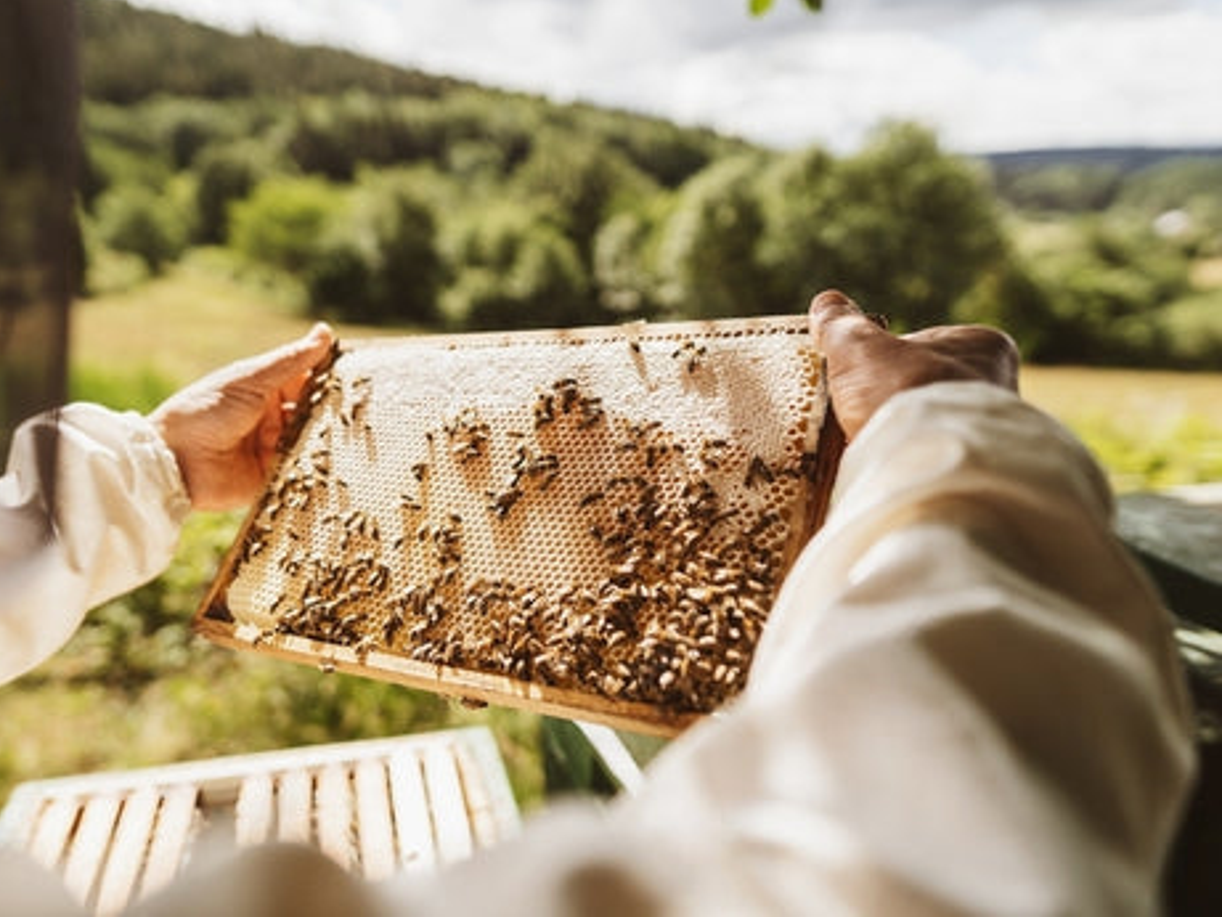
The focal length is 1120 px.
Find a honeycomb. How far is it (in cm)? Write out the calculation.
Pixel: (542, 515)
Edges: (223, 568), (833, 467)
Size in the image = sqrt((833 - 223)^2 + (568 - 467)^2) = 618 px
Actual size: about 41.0 cm
Distance = focal length * actual size / size in the image = 1120 * 41.0 / 618 = 74.3 cm
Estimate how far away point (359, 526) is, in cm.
79.5
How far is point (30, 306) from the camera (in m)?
0.555
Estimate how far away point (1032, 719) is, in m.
0.463
